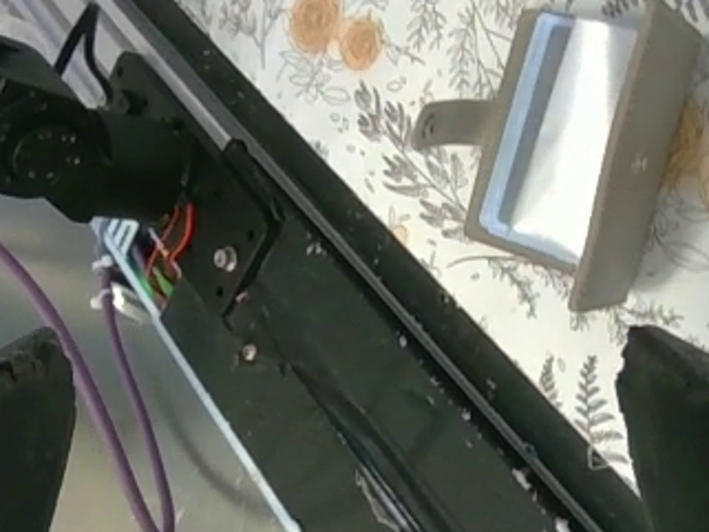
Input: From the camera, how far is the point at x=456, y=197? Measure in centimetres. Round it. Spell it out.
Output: Forty-four centimetres.
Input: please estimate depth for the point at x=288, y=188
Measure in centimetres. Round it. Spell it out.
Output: Fifty-three centimetres.
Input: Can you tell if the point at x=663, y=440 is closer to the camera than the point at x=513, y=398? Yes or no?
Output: Yes.
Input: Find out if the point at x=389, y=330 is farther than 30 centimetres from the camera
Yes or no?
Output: Yes.
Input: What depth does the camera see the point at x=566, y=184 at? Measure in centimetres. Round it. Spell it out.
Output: Thirty-seven centimetres.
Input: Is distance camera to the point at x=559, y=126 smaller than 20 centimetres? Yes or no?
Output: No.
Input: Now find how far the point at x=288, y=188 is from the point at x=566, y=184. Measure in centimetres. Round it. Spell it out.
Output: Twenty centimetres.
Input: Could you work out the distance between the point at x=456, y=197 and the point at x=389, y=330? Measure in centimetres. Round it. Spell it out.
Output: Seven centimetres.
